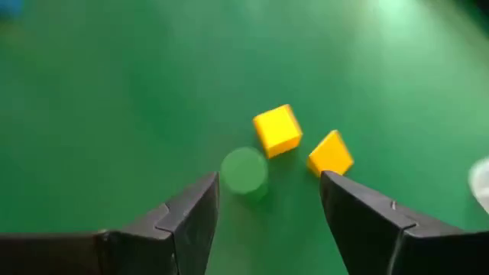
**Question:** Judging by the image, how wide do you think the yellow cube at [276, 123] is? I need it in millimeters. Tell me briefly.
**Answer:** Roughly 33 mm.

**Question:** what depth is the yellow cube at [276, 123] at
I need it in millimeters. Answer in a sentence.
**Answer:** It's roughly 204 mm from the lens.

